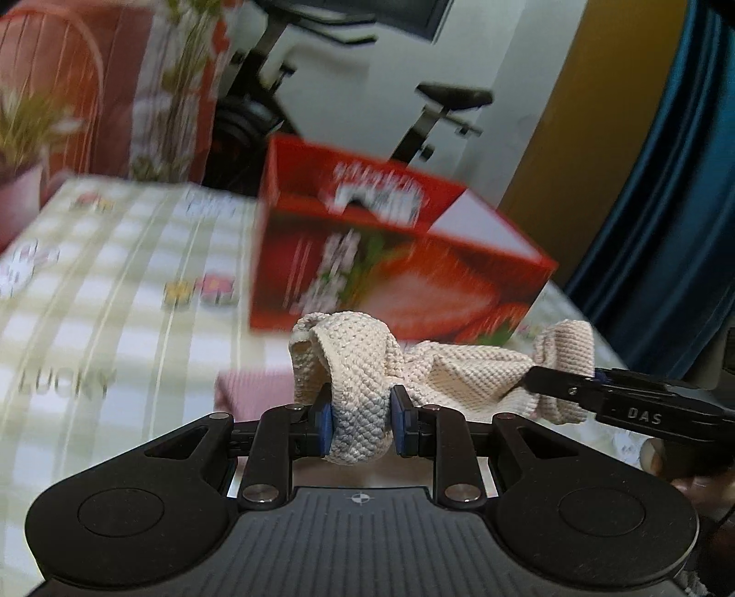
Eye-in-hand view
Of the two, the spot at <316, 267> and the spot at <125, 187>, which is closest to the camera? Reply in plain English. The spot at <316, 267> is closer to the camera.
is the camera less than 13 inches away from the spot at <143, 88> No
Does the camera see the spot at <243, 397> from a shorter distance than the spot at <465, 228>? Yes
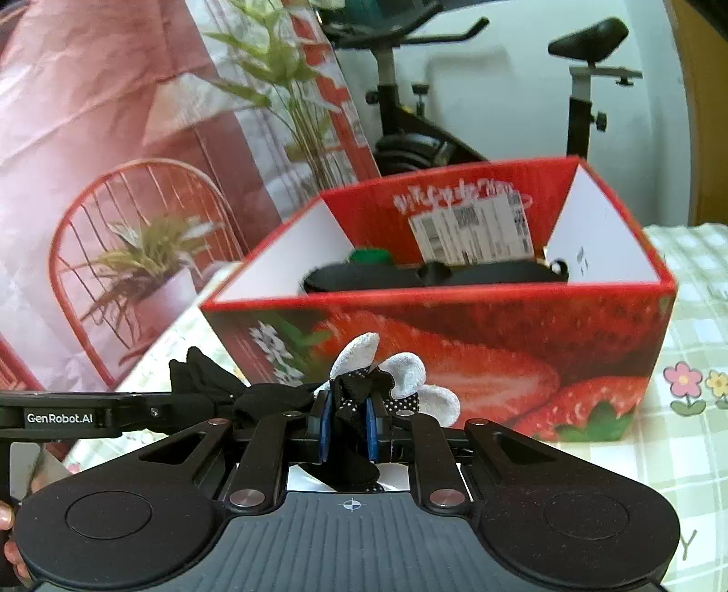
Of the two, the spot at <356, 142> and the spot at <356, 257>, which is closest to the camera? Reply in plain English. The spot at <356, 257> is closer to the camera.
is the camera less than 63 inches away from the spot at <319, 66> Yes
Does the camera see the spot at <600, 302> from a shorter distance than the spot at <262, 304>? Yes
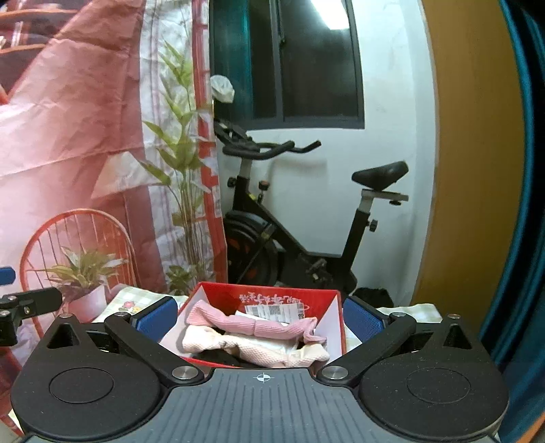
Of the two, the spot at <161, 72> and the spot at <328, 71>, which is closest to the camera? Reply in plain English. The spot at <161, 72> is closer to the camera.
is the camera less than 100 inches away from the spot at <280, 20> Yes
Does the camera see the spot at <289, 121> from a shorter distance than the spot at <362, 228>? No
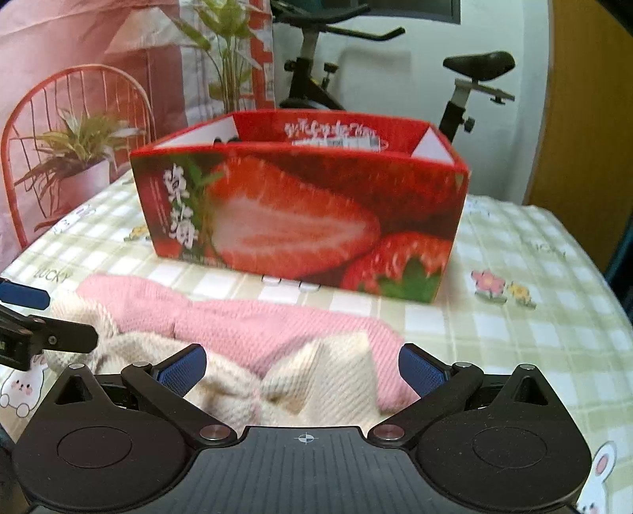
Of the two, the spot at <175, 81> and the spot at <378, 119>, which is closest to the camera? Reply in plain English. The spot at <378, 119> is closer to the camera.
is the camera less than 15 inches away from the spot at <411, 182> Yes
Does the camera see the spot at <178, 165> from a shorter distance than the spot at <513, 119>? Yes
